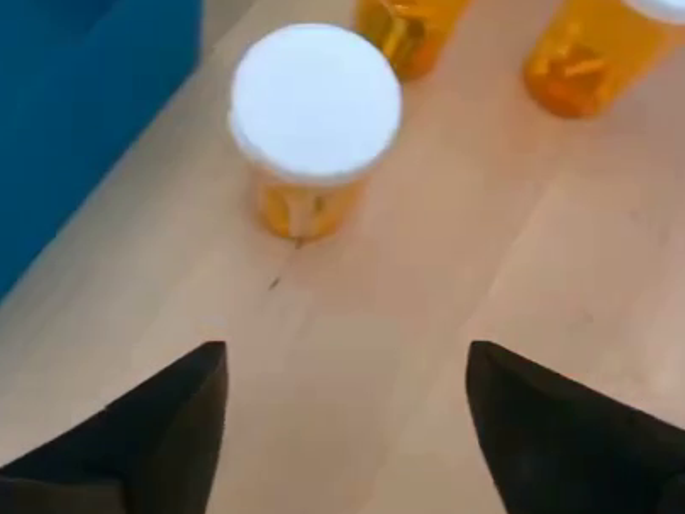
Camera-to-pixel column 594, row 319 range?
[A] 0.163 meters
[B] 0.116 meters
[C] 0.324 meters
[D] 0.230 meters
[D]
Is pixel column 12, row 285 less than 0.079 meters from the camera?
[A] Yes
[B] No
[B]
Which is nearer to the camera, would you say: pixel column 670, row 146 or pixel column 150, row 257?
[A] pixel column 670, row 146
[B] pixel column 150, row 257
[B]
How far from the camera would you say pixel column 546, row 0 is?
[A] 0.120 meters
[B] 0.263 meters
[B]
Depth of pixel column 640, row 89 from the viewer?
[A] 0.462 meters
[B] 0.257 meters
[B]
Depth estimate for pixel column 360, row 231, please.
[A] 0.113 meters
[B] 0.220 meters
[B]
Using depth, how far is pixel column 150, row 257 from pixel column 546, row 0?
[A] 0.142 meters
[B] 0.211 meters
[B]
